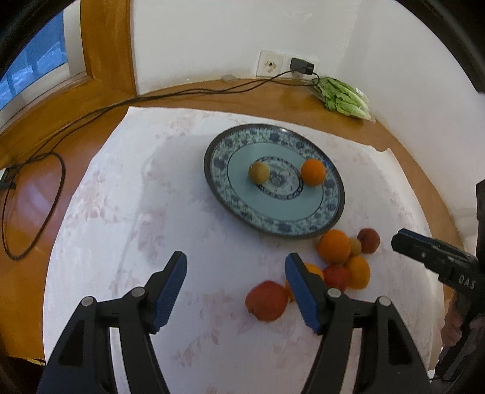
The small yellow-brown fruit at pixel column 259, row 172 — how wide is it in reality in centimeters?
2.5 cm
What distance separates the blue patterned plate from the camera in centimeters?
18.5 cm
Which is nearer to us in this shot, the small yellow-brown fruit at pixel column 259, row 172 or the red fruit at pixel column 267, row 301?
The red fruit
